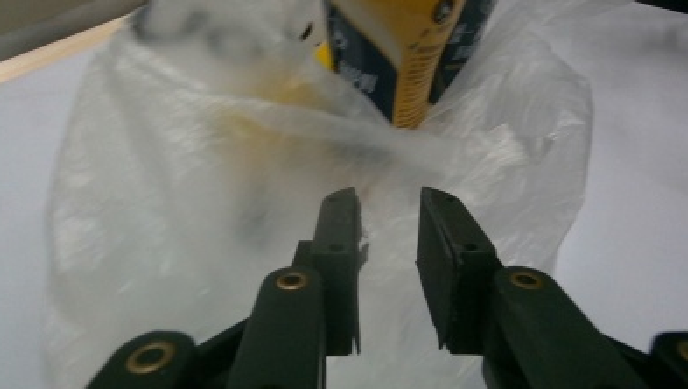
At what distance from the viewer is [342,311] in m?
0.07

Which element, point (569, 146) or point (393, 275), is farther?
point (569, 146)

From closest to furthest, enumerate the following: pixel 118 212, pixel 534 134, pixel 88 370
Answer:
pixel 88 370 → pixel 118 212 → pixel 534 134

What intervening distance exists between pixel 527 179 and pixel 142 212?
0.23m

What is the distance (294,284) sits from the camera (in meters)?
0.07

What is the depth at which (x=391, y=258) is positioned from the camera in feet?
0.65

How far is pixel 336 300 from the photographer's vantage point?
0.245 ft

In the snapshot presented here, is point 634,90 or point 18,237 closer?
point 18,237

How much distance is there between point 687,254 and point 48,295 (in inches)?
13.30

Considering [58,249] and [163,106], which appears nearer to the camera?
[58,249]

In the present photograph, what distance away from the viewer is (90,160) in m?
0.23

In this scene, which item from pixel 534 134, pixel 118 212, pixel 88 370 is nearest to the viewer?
pixel 88 370

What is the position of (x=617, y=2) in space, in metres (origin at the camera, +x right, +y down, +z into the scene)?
(0.323, -0.227, 0.440)

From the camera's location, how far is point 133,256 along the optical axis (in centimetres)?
19.3

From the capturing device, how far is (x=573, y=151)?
26.1 centimetres

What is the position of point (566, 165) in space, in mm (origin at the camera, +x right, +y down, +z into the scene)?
(150, -19, 251)

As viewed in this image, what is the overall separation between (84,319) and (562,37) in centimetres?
44.5

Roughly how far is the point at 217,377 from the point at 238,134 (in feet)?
0.63

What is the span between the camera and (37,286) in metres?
0.18

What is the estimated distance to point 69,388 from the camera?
158 mm

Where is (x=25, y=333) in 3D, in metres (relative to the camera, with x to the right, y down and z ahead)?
(-0.142, 0.062, 0.171)

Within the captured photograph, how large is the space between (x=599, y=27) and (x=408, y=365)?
16.33 inches

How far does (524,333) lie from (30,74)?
1.238 feet
